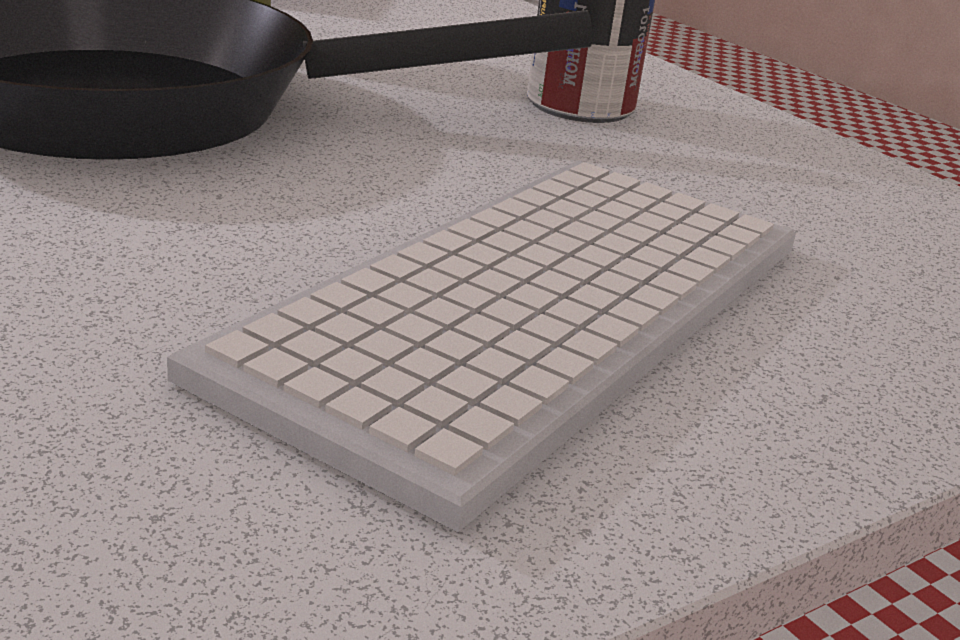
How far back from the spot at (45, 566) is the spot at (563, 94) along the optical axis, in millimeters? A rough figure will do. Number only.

407

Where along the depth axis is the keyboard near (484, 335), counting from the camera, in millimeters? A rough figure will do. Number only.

442

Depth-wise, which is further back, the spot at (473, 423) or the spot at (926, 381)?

spot at (926, 381)

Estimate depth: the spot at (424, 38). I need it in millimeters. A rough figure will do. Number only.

678

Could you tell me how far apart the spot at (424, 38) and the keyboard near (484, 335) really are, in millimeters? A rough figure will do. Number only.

294

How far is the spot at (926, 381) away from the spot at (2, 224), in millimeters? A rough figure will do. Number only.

414

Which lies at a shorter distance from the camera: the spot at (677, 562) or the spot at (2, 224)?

spot at (677, 562)

